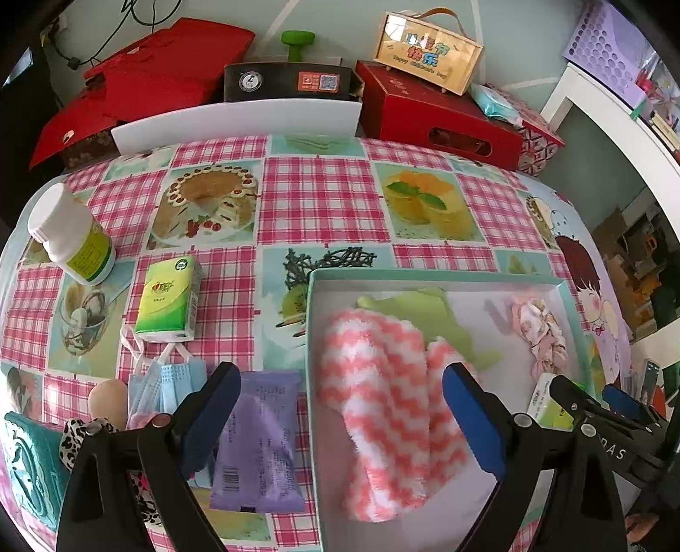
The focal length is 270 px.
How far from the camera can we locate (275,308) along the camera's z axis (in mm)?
199

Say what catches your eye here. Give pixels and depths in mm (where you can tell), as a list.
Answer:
- pink-and-white fuzzy socks [376, 398]: 132 mm
- purple packet [258, 441]: 137 mm
- white bottle [69, 235]
- teal box [312, 324]: 174 mm
- leopard-print scrunchie [74, 437]
- table [323, 198]: 261 mm

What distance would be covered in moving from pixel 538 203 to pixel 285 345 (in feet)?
1.450

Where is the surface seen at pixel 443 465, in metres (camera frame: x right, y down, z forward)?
(0.071, 0.127, 0.136)

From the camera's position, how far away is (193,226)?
0.739 ft

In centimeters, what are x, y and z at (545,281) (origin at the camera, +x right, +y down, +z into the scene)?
(22.6, 0.2, 23.0)

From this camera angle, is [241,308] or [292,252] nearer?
[241,308]

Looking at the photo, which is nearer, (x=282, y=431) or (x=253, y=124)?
(x=282, y=431)

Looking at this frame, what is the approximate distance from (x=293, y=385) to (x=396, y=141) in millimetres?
403

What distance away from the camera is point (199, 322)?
0.604ft

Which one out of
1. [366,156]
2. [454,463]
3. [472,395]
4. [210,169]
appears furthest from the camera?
[366,156]

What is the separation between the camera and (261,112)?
1.025ft

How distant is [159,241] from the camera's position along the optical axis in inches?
8.36

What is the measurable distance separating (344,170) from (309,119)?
4.94 inches

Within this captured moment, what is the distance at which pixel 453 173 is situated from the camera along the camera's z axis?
12.67 inches

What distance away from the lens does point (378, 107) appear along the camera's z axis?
1.237ft

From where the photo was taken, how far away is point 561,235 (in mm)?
316

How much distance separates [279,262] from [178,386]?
0.418 ft
